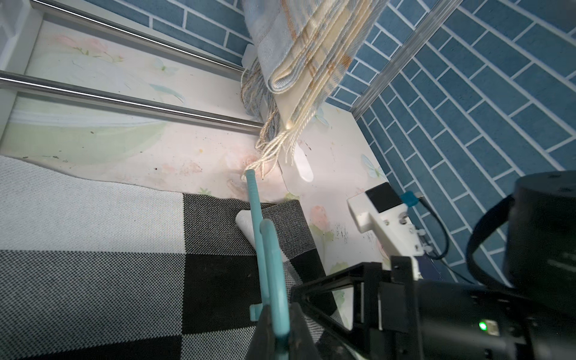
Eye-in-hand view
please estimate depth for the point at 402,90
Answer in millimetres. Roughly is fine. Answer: The point at 402,90 sits about 632 mm away.
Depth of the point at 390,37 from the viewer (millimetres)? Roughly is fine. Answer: Approximately 584 mm.
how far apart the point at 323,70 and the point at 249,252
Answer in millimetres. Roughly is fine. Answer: 229 mm
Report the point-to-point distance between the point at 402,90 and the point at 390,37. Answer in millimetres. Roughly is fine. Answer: Approximately 145 mm.
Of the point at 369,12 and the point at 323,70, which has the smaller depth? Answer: The point at 369,12 is nearer the lens.
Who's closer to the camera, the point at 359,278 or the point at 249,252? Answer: It's the point at 359,278.
